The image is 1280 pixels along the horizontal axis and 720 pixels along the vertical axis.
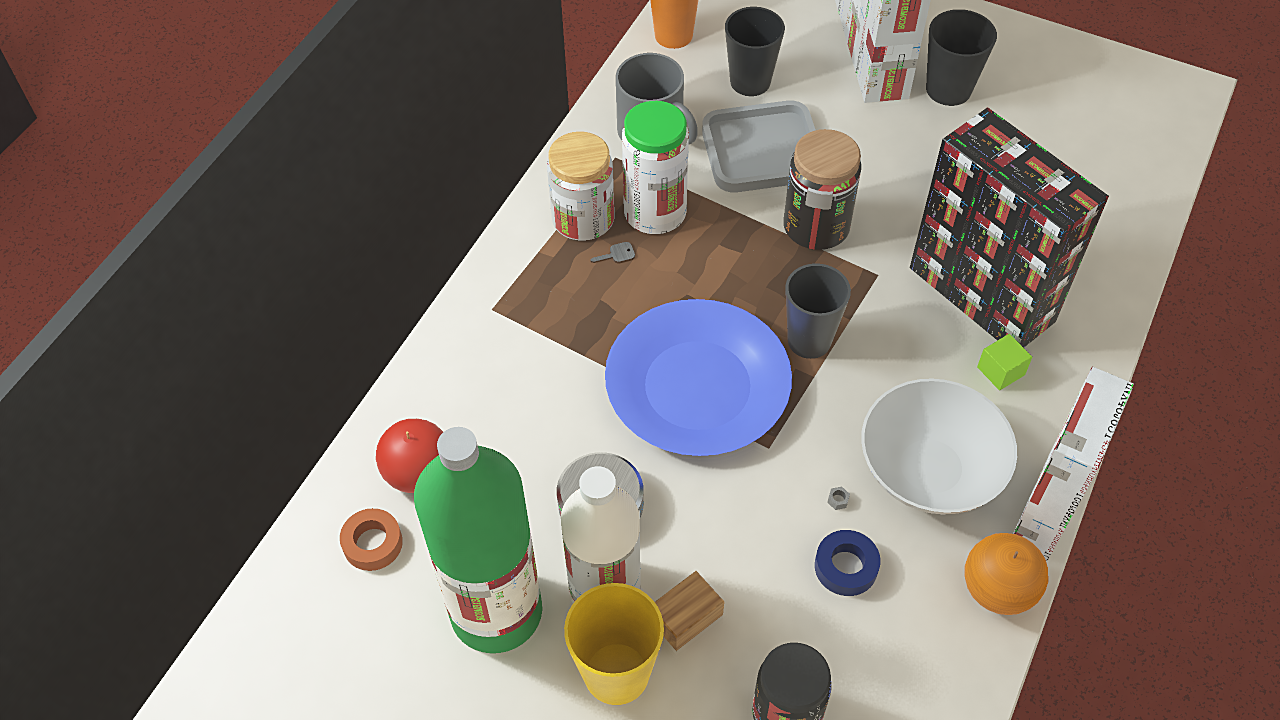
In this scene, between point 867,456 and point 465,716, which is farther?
point 867,456

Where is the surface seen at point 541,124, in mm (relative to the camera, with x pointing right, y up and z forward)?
(-163, 389, 2253)

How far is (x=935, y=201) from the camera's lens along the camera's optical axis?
1409 mm

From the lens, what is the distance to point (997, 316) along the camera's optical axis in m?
1.436

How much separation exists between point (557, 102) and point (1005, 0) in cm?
132.7

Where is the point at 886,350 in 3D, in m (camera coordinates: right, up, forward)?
(0.263, 0.010, 1.455)

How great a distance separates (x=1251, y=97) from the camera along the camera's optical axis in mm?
2926

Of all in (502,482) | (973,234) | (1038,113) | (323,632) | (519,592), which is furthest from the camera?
(1038,113)

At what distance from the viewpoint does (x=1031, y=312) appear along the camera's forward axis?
4.547 feet

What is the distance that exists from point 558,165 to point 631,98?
15.0 centimetres

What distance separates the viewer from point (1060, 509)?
124.0 centimetres

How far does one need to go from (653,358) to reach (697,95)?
39.4 cm

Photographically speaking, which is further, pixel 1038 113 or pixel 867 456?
pixel 1038 113

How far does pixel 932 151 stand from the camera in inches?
63.49

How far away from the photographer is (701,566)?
131.7 centimetres

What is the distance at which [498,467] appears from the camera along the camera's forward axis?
107.8 cm

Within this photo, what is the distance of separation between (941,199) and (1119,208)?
0.290 m
